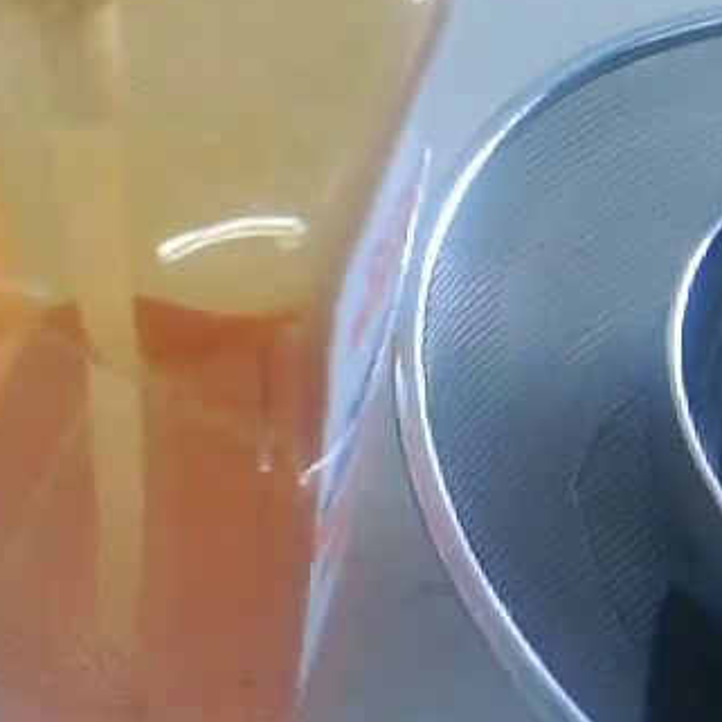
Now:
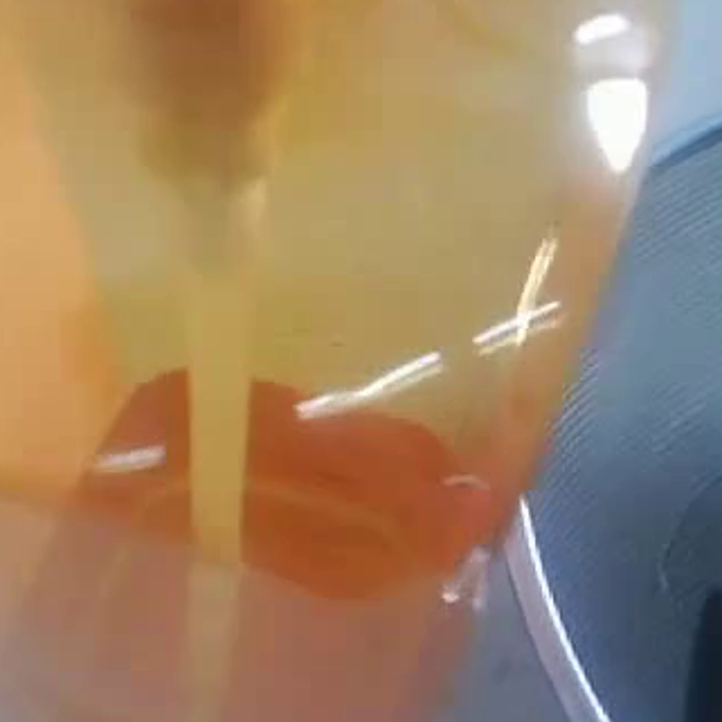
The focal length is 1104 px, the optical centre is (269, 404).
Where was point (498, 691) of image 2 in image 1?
[420, 614]
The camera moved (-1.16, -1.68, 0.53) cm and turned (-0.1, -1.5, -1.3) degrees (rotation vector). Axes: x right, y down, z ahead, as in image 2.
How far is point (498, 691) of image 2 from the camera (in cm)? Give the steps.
In image 1: (420, 614)
Lens distortion: small
Corrected for the turn = (420, 614) rotated by (0.1, 1.5, 1.3) degrees = (445, 617)
Shift in y = 617 - 691 = -74 px
Pixels from centre = 617 - 404 = 213 px
Depth = (focal length · move down - pixels from centre · move ahead) / shift = (1104 · (-1.68) - 213 · 0.53) / (-74) = (-1854.72 - 112.89) / (-74) = -1967.61 / (-74) = 26.6 cm
